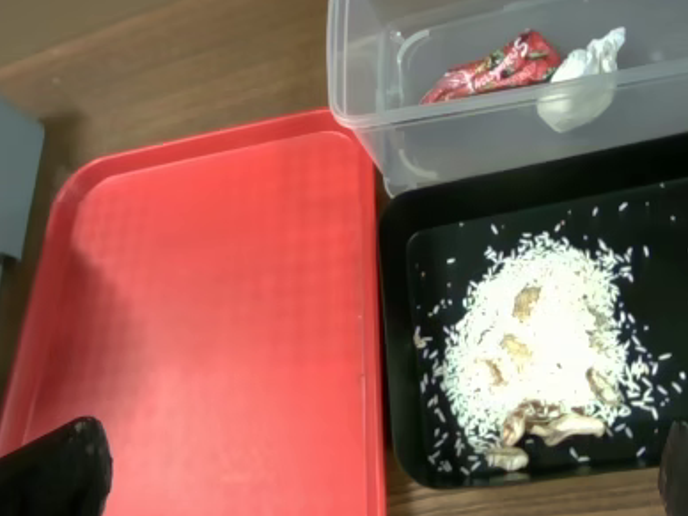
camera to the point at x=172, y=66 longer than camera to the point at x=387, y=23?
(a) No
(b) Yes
b
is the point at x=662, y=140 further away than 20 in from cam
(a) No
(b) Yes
a
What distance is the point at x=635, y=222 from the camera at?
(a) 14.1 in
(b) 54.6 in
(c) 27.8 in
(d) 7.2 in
a
